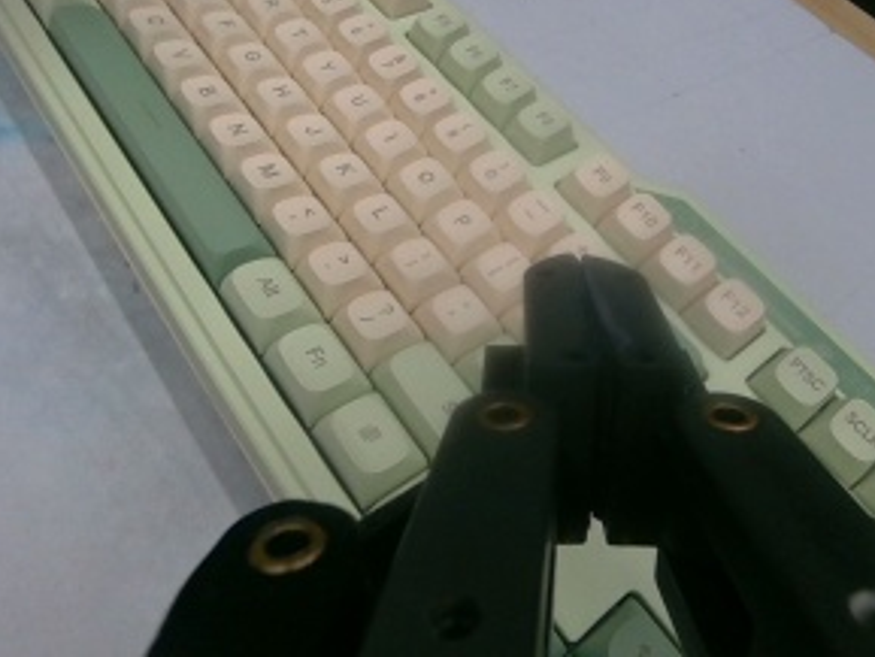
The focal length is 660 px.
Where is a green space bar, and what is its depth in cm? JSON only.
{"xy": [222, 237], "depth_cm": 17.1}
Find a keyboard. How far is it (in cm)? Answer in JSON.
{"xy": [337, 165], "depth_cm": 19.2}
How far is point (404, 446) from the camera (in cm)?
14.9
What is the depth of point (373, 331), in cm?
16.3
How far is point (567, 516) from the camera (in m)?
0.082
